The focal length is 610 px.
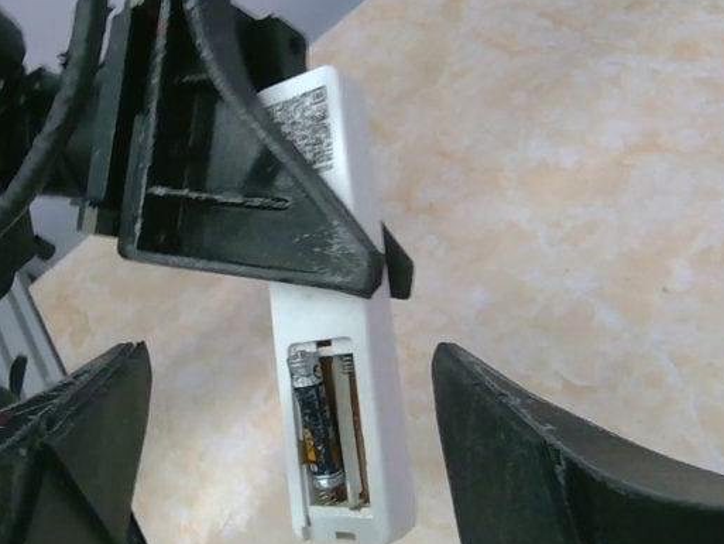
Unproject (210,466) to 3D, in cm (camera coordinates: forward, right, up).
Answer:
(46.4, -11.8, -15.1)

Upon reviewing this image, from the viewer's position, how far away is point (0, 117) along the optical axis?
0.752ft

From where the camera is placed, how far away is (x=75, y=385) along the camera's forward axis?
10.6cm

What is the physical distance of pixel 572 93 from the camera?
1.783ft

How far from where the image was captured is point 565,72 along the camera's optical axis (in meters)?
0.558

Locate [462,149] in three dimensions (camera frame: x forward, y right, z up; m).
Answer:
(0.548, 0.086, 0.108)

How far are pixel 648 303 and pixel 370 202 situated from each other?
30.8 centimetres

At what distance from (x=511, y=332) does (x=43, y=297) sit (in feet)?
1.559

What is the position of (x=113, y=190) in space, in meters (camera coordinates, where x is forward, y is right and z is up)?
(0.198, -0.084, 0.027)

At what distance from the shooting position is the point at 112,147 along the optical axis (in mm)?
197

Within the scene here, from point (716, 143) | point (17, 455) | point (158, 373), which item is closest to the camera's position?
point (17, 455)

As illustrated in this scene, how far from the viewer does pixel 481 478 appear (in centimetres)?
11.2

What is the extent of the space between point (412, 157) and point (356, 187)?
1.252ft

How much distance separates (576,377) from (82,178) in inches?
13.10

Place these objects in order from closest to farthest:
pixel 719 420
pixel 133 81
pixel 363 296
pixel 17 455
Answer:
1. pixel 17 455
2. pixel 363 296
3. pixel 133 81
4. pixel 719 420

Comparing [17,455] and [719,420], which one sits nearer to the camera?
[17,455]

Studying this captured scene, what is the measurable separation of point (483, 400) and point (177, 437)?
1.404 ft

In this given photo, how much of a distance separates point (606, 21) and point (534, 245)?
244mm

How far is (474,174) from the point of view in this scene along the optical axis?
0.529 metres

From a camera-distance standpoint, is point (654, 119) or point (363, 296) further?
point (654, 119)

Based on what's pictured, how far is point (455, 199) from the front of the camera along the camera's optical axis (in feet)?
1.714

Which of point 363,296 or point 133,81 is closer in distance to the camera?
point 363,296

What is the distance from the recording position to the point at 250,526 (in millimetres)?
431
